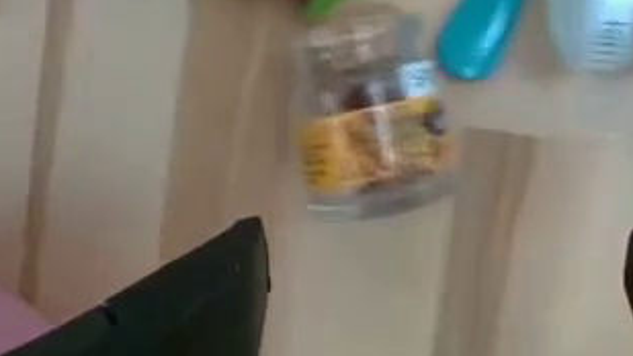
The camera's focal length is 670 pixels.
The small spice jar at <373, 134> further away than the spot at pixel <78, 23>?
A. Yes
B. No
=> B
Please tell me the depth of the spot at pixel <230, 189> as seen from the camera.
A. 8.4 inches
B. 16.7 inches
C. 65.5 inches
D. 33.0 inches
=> A
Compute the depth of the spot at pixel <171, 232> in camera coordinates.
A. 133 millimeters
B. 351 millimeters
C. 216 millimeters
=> C
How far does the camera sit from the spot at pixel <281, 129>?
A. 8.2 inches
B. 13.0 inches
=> A
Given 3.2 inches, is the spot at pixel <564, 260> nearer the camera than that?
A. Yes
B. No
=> B
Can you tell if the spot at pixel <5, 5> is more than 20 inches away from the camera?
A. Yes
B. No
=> B
